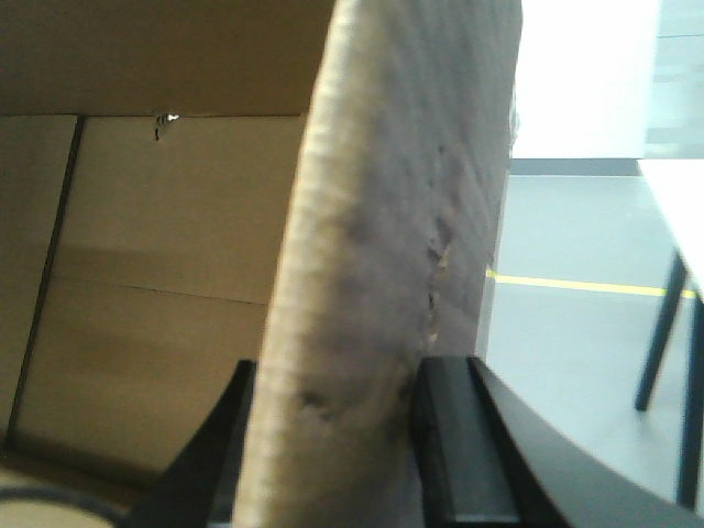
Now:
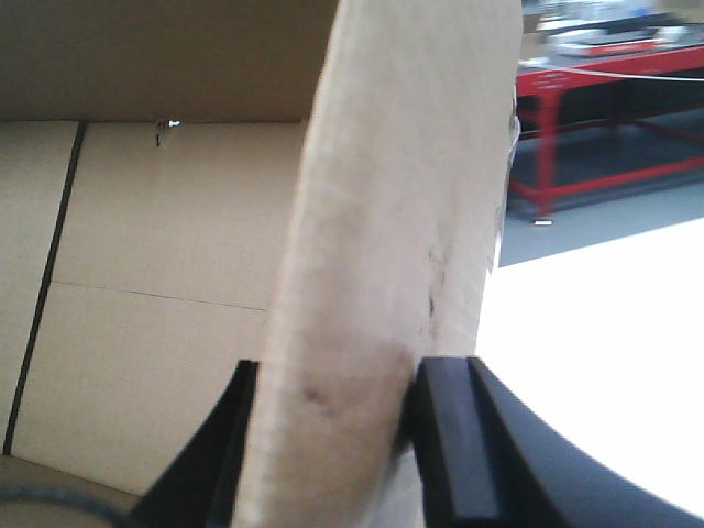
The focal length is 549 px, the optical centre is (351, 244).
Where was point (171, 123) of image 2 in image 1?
[169, 118]
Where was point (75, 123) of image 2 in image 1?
[74, 118]
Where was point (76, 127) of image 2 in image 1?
[75, 121]
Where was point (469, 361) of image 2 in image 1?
on the gripper
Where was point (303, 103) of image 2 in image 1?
[303, 102]
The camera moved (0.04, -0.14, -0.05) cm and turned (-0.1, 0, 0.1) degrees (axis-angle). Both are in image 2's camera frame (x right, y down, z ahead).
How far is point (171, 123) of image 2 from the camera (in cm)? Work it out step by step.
In image 1: (169, 118)
Lens distortion: small
Without the rotation = (169, 118) rotated by (0.1, 0, -0.1) degrees = (169, 117)
Disparity in y = 117 − 123 = -6 px, too small to triangulate
Depth by eye ≈ 41.6 cm
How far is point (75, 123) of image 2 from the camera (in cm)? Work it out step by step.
In image 1: (74, 118)
Lens distortion: small
Without the rotation = (74, 118) rotated by (0.1, 0, -0.1) degrees = (74, 117)
Disparity in y = 117 − 123 = -6 px, too small to triangulate
Depth by eye ≈ 44.4 cm
